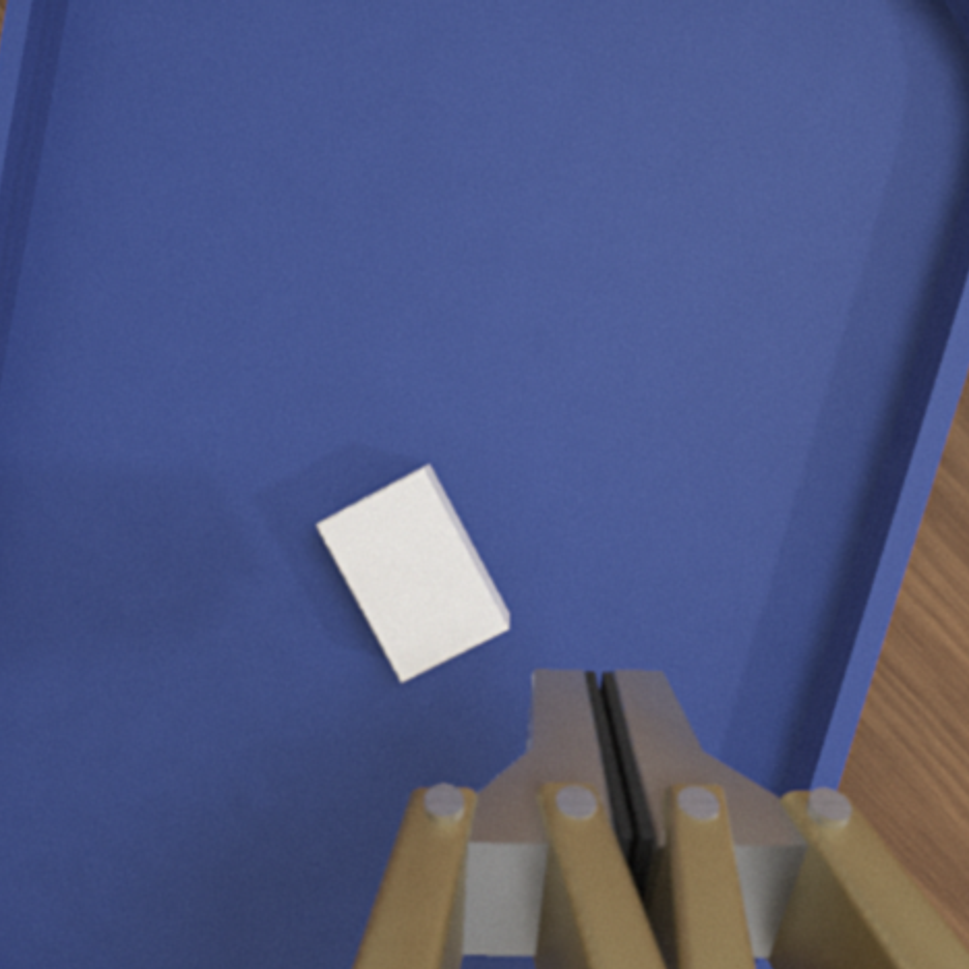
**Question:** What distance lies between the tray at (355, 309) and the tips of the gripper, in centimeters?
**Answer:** 10.3

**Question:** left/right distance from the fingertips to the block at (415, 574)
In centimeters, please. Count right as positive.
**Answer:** -2.7

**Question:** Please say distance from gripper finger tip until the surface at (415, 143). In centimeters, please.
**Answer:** 12.4

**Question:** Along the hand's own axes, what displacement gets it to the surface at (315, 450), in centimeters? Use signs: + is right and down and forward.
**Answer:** [-5.0, -0.5, +7.7]

